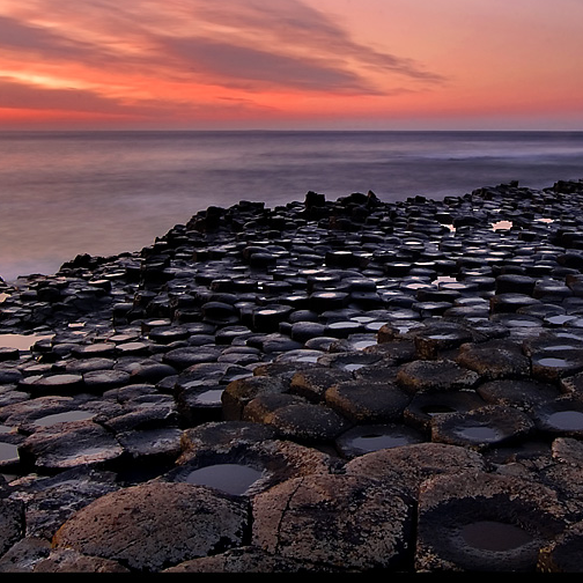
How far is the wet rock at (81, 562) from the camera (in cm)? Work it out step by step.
Edge pixels: (32, 569), (129, 569)
Physical size ≈ 29.5 cm
Size in the image = 129 - 32 = 97 px
Focal length ≈ 670 px
Distance from the camera = focal length · physical size / size in the image = 670 · 29.5 / 97 = 203.8 cm
